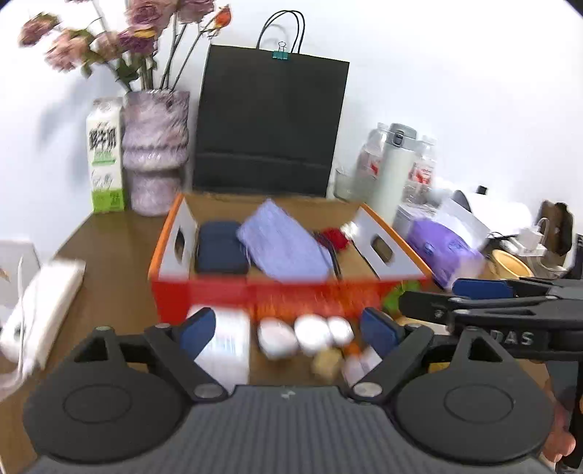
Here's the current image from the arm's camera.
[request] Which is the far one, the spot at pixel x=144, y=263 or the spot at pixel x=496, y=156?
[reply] The spot at pixel x=496, y=156.
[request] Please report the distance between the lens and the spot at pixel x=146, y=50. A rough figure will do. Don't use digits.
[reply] Twenty-eight centimetres.
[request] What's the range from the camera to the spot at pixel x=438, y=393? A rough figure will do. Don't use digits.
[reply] Five centimetres.
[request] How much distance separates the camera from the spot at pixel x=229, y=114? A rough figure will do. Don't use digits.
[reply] Forty-two centimetres.
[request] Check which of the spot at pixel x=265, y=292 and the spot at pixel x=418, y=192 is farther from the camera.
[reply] The spot at pixel x=418, y=192.
